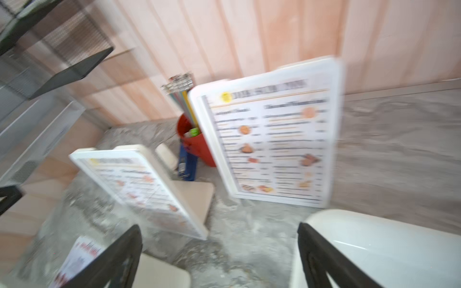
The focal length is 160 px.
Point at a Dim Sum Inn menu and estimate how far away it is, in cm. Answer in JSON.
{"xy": [269, 116], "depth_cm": 20.2}
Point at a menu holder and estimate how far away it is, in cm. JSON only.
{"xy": [170, 203], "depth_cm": 25.8}
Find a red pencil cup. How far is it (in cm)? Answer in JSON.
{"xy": [196, 146], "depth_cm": 33.5}
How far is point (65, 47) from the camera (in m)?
0.47
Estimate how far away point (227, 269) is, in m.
0.28
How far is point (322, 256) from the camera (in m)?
0.07
